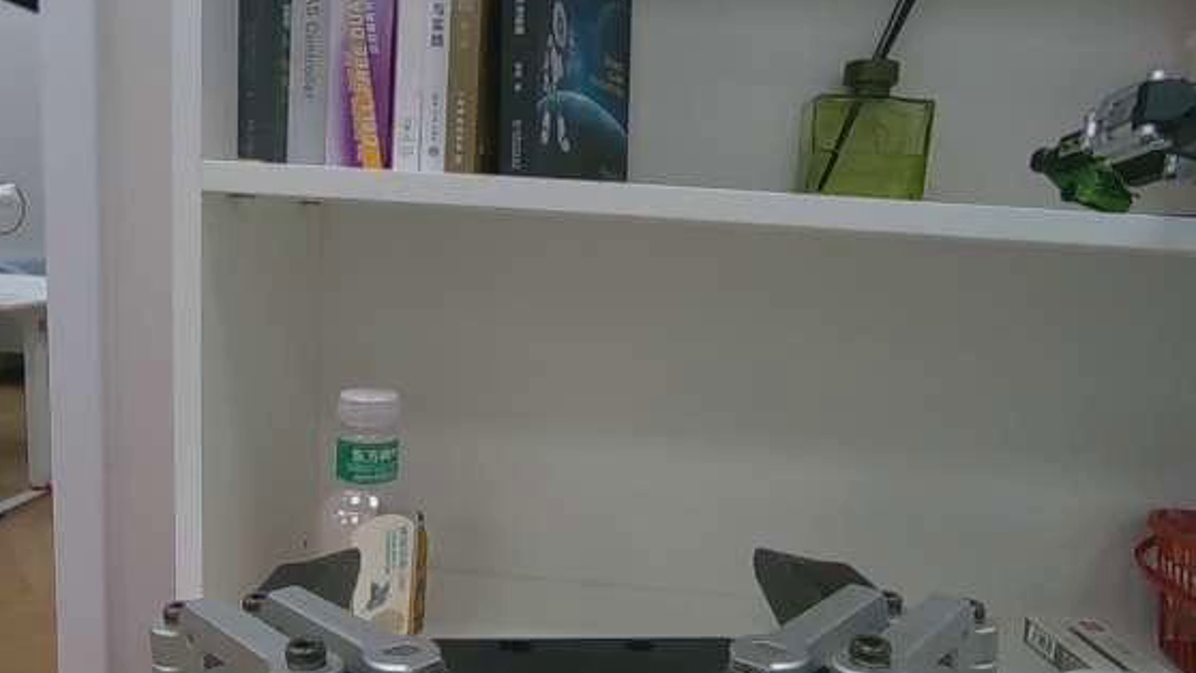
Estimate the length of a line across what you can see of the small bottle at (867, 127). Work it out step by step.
Physical size ~ 9.2 cm
Opposite edges: (804, 121), (932, 135)
Apparent size = sqrt((932 - 804)**2 + (135 - 121)**2) = 129 px
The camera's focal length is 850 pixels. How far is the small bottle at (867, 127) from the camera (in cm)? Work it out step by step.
Depth = focal length * physical size / apparent size = 850 * 9.2 / 129 = 60.6 cm
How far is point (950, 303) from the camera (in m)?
0.68
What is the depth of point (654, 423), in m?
0.72
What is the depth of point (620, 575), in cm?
74.0
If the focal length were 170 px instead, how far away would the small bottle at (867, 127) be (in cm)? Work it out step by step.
Depth = focal length * physical size / apparent size = 170 * 9.2 / 129 = 12.1 cm
